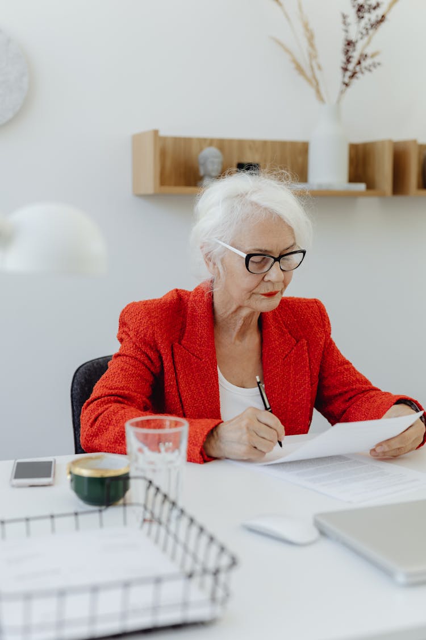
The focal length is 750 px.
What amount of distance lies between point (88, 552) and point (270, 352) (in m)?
1.04

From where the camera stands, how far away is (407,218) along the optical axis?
3277 mm

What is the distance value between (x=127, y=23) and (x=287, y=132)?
753 millimetres

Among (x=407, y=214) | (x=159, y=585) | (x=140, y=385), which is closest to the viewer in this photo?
(x=159, y=585)

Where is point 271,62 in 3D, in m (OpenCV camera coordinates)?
(0.23, -1.02, 2.97)

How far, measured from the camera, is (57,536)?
1.03 m

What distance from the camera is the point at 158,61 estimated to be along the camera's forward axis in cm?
279

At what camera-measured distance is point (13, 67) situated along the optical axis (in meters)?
2.56

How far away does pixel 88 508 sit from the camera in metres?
1.21

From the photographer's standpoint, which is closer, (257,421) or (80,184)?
(257,421)

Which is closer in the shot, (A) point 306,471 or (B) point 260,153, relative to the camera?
(A) point 306,471

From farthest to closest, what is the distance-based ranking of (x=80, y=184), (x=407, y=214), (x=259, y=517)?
(x=407, y=214) → (x=80, y=184) → (x=259, y=517)

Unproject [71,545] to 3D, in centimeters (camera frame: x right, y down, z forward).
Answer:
(-19, 30, 99)

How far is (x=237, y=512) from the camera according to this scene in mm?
1222

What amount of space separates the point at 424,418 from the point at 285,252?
521 millimetres

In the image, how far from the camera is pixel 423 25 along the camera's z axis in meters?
3.18

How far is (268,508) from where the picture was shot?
4.09 feet

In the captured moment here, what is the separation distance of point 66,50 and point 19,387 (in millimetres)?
1212

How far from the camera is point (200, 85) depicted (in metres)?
2.87

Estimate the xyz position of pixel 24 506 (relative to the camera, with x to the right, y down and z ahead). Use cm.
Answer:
(-31, 31, 124)

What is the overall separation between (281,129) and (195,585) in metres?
2.41

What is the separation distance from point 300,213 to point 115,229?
108 centimetres

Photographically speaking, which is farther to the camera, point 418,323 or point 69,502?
point 418,323
